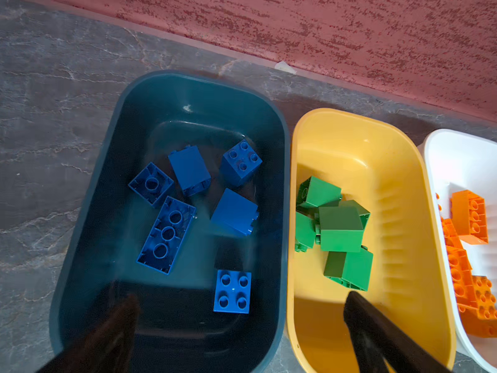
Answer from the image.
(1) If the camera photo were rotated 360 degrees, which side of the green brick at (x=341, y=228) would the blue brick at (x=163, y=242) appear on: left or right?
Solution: left
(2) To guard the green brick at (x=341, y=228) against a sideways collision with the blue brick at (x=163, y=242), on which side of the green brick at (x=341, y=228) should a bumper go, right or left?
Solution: left
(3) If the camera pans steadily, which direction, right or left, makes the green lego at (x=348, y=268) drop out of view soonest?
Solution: left
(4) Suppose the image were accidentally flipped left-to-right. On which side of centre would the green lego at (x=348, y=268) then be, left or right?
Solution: left
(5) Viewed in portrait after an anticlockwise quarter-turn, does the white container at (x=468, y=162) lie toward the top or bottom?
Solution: top
